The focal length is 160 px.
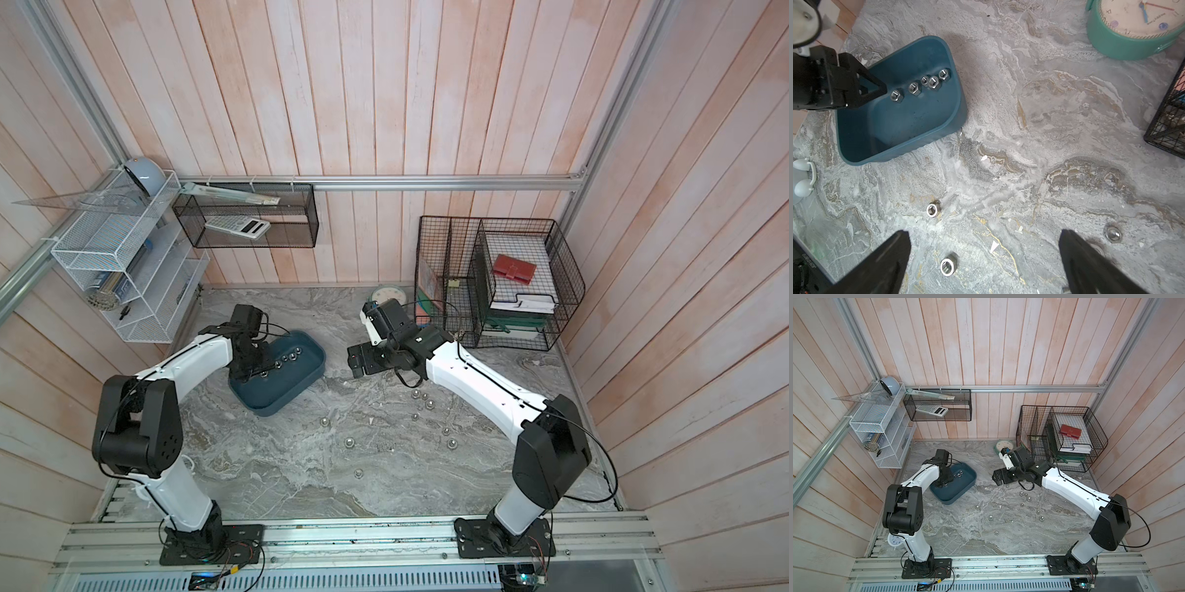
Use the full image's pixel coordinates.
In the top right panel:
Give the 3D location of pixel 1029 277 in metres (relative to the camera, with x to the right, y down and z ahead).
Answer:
(0.060, 0.181, 0.247)

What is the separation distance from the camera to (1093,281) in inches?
2.74

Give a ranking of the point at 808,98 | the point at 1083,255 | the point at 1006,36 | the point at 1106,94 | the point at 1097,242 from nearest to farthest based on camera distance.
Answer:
the point at 1083,255 < the point at 808,98 < the point at 1097,242 < the point at 1106,94 < the point at 1006,36

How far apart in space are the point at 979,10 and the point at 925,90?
0.641 feet

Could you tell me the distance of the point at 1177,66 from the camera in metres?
0.247

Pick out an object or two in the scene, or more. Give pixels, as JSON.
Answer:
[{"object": "dark blue box", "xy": [903, 152]}]

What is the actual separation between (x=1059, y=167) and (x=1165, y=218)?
0.139 meters

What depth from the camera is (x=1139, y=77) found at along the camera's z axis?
256mm

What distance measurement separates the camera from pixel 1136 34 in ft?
0.758

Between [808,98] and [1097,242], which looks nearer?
[808,98]

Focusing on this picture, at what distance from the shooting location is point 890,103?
1.167 feet

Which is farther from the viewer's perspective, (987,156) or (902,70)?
(902,70)

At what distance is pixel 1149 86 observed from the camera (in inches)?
9.87

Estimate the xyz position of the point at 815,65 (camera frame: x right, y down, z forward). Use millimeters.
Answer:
(-206, -90, 188)

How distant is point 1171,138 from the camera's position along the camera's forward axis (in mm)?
231

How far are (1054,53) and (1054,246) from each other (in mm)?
297

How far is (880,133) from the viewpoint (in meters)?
0.349

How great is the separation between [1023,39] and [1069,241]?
1.071 feet
